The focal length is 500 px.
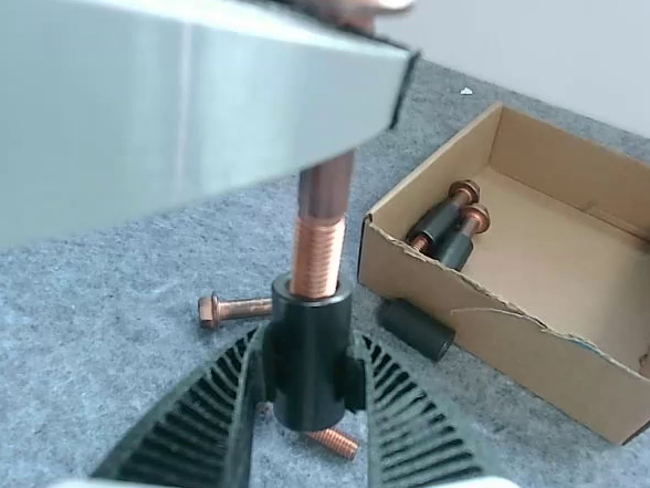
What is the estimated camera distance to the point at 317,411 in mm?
120

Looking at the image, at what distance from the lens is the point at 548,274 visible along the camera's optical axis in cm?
29.9

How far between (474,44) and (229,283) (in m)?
0.331

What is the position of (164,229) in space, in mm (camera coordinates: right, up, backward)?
(-99, 9, -311)

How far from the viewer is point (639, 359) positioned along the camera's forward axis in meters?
0.259

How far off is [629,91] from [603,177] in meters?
0.142

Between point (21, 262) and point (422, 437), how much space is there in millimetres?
274

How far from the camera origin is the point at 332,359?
0.115 metres

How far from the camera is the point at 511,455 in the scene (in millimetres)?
223

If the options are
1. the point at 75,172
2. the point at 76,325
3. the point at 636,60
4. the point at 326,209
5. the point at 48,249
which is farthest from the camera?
the point at 636,60

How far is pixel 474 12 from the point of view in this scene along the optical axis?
0.441 m

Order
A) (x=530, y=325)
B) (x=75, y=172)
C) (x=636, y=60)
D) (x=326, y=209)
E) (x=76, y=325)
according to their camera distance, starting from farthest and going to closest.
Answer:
(x=636, y=60) > (x=76, y=325) > (x=530, y=325) > (x=326, y=209) > (x=75, y=172)

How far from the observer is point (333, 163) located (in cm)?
9.9

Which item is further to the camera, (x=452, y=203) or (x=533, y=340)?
(x=452, y=203)

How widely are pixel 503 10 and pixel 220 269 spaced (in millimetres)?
333

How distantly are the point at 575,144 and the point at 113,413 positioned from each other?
1.005 ft

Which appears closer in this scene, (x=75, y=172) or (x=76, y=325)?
(x=75, y=172)

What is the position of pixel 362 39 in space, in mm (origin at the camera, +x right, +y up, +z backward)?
(6, 32, -79)

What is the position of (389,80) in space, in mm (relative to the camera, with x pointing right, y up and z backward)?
(11, 27, -82)

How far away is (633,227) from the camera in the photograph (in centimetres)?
32.3

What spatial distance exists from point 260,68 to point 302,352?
0.229ft

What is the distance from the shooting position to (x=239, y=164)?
0.211 feet

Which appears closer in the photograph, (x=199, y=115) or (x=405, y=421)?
(x=199, y=115)
